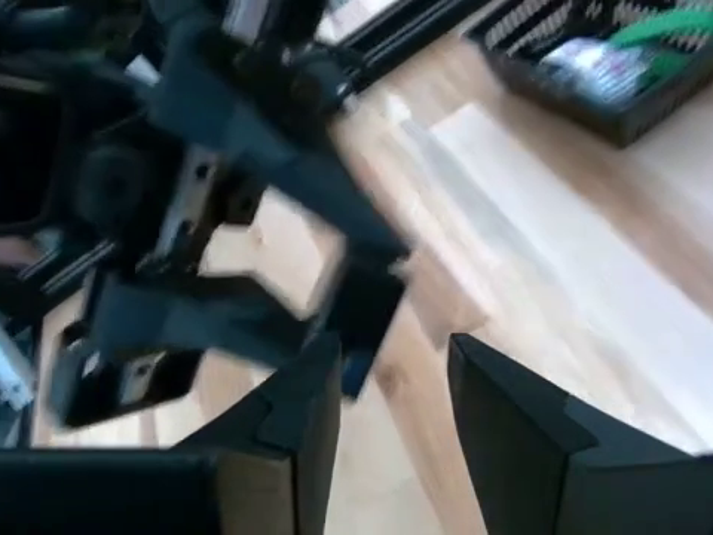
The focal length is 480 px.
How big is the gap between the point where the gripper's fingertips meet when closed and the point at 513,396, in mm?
38

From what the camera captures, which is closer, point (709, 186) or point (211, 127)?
point (211, 127)

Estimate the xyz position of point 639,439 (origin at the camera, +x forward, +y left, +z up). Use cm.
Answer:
(6.2, -3.6, -2.2)

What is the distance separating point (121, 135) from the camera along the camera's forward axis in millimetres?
143

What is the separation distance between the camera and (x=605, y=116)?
300 mm

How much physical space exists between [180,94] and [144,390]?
0.114 metres

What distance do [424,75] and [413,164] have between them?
0.368 ft

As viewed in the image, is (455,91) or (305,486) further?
(455,91)

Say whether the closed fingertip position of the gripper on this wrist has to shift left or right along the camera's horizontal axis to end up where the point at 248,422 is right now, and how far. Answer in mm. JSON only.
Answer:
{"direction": "left", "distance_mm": 24}

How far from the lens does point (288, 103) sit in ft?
0.494

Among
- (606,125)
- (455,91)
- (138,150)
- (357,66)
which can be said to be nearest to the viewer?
(138,150)

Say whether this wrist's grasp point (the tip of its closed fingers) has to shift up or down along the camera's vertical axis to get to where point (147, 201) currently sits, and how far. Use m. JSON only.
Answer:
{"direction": "up", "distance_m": 0.040}

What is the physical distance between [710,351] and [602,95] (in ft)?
0.513

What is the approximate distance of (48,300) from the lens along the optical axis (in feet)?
1.743

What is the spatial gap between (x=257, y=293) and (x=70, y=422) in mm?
76

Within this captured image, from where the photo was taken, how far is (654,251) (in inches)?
10.94

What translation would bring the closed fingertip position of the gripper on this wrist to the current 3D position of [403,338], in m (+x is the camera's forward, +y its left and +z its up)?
(0.212, -0.022, -0.027)

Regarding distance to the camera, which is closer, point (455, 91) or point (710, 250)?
point (710, 250)

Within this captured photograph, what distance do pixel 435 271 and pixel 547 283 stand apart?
74mm

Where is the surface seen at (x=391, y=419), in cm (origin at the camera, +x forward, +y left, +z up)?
(29.5, -2.1, -9.3)

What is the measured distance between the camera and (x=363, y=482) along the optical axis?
28.3 centimetres

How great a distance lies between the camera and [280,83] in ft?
0.475

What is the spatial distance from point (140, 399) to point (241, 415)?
13.6 cm

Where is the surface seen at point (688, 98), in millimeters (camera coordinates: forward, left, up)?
(317, -217, 110)

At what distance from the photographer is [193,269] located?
172 mm

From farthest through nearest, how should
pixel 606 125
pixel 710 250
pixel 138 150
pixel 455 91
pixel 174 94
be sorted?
pixel 455 91, pixel 606 125, pixel 710 250, pixel 138 150, pixel 174 94

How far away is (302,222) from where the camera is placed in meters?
0.425
